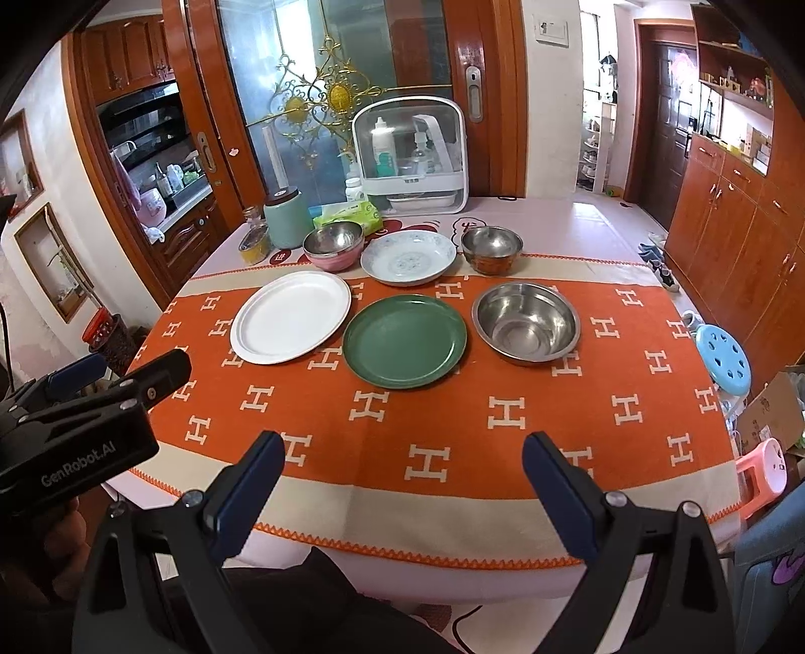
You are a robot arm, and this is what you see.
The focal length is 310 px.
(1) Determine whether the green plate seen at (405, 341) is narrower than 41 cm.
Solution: yes
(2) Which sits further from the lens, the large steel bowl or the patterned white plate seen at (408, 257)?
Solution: the patterned white plate
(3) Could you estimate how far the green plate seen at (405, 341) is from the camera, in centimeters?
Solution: 44.2 cm
